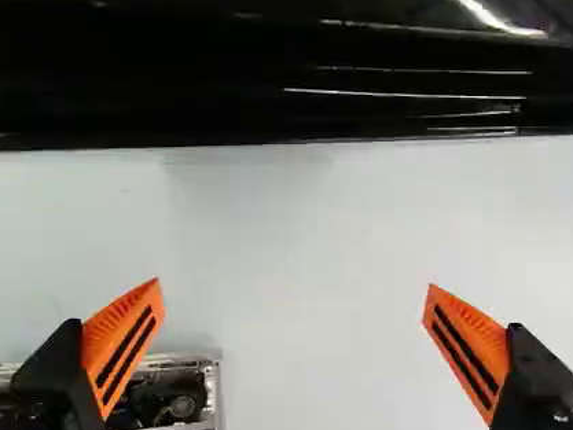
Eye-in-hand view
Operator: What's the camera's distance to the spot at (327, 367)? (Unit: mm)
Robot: I'd estimate 974 mm.
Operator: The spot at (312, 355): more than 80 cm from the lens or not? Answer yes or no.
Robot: yes
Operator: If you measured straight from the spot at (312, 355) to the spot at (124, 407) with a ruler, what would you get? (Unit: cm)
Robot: That's roughly 49.8 cm.
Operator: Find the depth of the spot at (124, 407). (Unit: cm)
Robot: I'd estimate 78.4 cm.
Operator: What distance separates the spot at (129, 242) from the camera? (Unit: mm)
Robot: About 816 mm.
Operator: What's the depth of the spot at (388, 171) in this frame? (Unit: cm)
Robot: Close to 93.4 cm.
